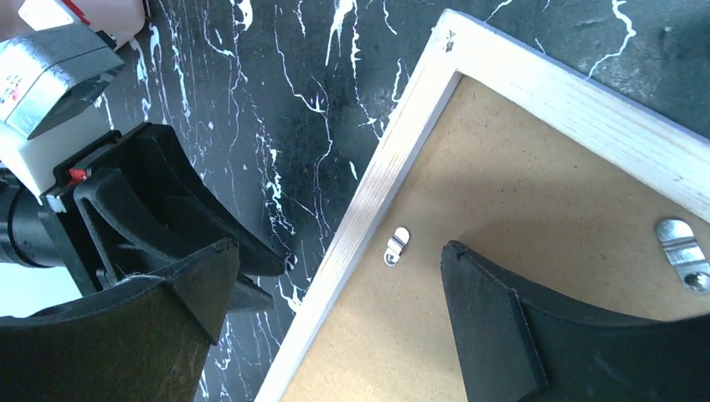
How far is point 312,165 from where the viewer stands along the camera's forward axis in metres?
0.213

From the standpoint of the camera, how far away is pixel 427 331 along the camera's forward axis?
0.570ft

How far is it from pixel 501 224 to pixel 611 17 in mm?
75

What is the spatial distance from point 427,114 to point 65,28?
0.509 ft

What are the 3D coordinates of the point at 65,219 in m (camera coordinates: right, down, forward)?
(-0.140, 0.007, 0.173)

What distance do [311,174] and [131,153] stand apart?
3.93 inches

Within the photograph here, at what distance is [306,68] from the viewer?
19.8cm

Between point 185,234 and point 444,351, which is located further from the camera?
point 185,234

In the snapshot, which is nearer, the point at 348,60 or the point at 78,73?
the point at 78,73

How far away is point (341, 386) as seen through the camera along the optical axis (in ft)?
0.752

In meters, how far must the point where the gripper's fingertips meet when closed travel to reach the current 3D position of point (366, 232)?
0.029

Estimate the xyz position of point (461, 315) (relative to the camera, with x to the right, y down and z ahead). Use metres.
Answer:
(0.035, 0.037, 0.121)

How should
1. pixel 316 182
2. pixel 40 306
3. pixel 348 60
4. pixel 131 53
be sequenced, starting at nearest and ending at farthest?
pixel 348 60 < pixel 316 182 < pixel 131 53 < pixel 40 306

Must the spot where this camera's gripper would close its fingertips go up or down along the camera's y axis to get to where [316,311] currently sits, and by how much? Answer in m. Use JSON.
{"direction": "down", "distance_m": 0.046}

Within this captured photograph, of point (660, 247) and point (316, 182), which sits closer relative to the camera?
point (660, 247)

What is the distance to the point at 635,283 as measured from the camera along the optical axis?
116 mm

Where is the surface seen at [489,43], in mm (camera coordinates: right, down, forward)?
(44, -53, 119)

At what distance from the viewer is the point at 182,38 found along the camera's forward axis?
0.895 ft

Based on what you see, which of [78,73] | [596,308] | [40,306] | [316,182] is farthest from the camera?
[40,306]

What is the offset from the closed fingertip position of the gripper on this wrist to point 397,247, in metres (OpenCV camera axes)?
(0.028, 0.003, 0.024)

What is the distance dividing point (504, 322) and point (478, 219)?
6.2 cm

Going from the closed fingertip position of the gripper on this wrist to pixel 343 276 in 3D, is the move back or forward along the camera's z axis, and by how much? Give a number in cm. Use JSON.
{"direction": "forward", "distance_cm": 4.5}

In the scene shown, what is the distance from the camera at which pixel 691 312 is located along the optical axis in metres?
0.108

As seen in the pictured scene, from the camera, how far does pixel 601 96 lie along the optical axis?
0.106 meters

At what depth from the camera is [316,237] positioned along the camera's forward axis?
226mm

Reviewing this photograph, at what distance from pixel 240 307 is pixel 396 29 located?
18.1 centimetres

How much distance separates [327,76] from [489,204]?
0.348 feet
